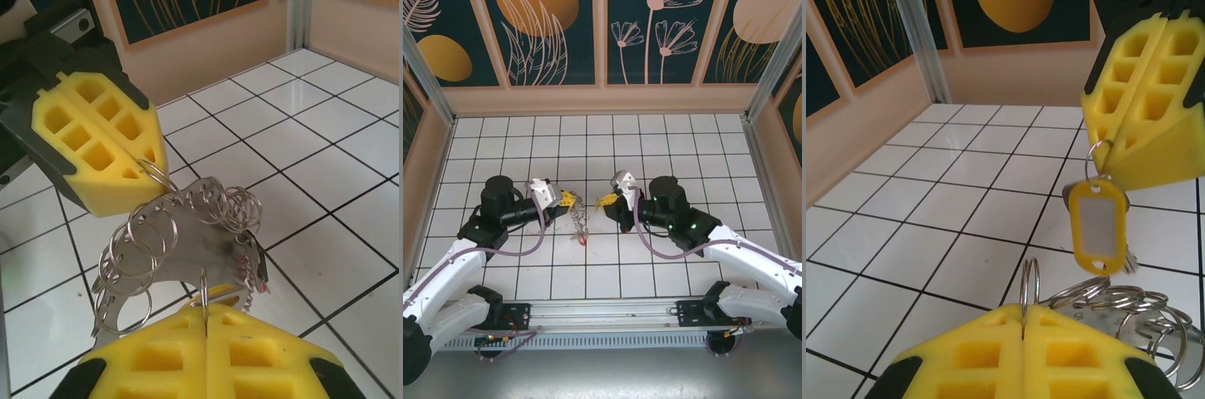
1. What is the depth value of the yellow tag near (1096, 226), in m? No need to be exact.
0.13
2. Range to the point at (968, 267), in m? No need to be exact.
0.41
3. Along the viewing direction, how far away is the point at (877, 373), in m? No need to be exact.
0.33
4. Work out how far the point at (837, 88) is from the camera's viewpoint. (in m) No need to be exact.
0.64
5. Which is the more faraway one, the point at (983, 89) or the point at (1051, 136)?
point at (983, 89)
